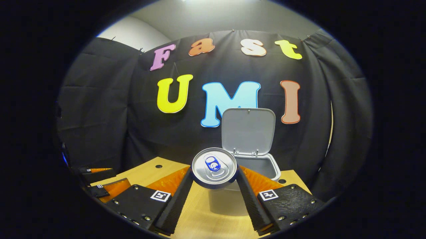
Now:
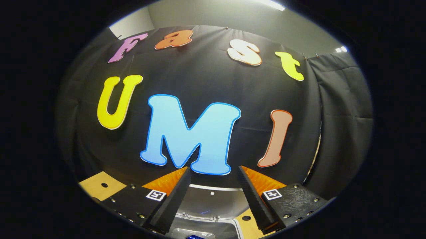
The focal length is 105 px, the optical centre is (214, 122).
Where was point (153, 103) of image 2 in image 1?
[206, 88]
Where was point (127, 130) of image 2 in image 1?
[188, 109]
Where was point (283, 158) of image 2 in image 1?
[302, 118]
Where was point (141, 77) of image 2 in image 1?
[191, 75]
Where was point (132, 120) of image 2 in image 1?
[190, 103]
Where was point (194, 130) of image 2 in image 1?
[235, 99]
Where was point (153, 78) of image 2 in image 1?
[199, 75]
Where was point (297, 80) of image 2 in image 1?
[297, 59]
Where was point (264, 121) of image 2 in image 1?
[277, 89]
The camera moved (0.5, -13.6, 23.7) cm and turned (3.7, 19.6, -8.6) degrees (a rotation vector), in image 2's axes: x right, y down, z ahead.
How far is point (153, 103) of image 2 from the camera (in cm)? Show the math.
In image 1: (206, 88)
Lens distortion: too large to triangulate
Depth ≈ 34.1 cm
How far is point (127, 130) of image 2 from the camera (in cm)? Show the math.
In image 1: (188, 109)
Lens distortion: too large to triangulate
Depth ≈ 33.0 cm
